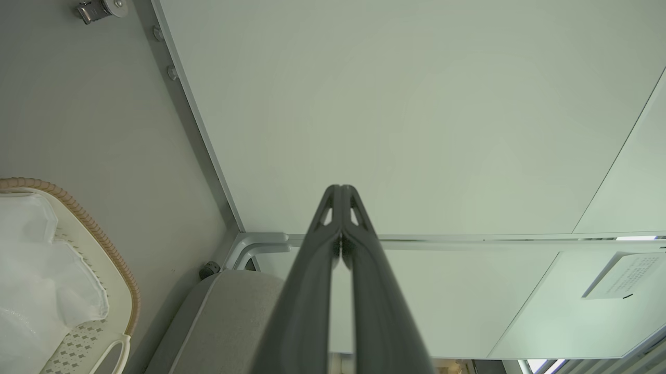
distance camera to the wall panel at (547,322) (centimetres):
99.7
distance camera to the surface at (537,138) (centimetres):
60.6
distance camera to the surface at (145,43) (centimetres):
58.2
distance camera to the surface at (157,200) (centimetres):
61.3
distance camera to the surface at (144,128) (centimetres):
57.9
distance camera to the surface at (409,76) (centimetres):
56.6
